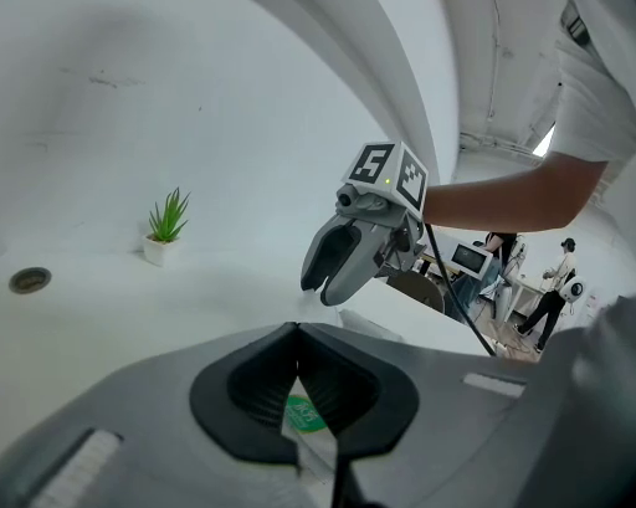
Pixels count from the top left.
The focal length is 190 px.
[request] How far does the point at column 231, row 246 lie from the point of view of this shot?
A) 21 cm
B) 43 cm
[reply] B
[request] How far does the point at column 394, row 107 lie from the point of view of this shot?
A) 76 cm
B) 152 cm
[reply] A
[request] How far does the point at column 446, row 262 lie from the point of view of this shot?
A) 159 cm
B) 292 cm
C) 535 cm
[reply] A
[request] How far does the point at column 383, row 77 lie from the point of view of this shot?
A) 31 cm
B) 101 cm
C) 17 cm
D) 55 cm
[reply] D
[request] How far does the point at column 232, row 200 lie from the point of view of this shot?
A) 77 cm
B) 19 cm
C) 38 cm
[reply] C
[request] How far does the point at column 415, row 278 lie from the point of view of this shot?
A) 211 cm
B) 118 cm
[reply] B
